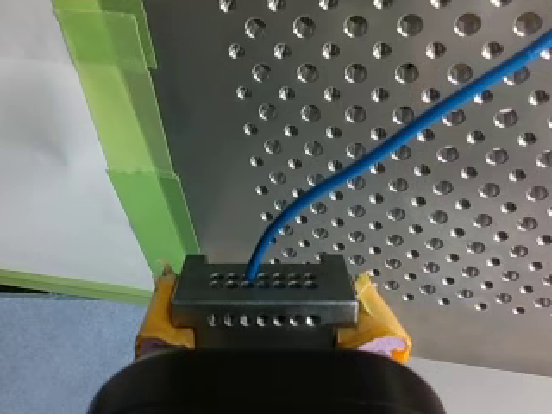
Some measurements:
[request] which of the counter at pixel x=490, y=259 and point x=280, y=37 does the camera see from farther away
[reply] counter at pixel x=490, y=259
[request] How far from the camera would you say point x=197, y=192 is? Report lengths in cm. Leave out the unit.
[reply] 29.6
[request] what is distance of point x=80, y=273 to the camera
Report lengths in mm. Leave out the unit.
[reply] 398
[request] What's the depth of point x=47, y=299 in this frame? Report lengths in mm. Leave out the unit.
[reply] 437
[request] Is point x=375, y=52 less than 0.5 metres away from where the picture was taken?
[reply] Yes
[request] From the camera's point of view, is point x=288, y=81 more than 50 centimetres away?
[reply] No
